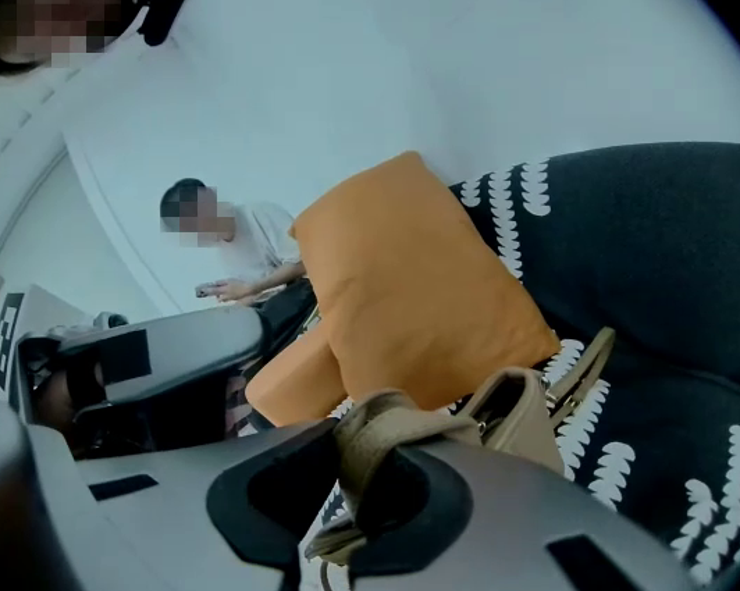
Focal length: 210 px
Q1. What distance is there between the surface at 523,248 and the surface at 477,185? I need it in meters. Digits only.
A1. 0.16

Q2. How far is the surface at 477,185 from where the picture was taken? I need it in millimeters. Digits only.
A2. 403

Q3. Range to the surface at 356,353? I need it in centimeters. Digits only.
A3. 38

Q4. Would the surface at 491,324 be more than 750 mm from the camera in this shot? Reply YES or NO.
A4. NO

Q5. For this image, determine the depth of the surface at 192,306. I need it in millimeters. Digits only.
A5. 1020

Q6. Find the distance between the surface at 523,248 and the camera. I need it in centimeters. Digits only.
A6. 36

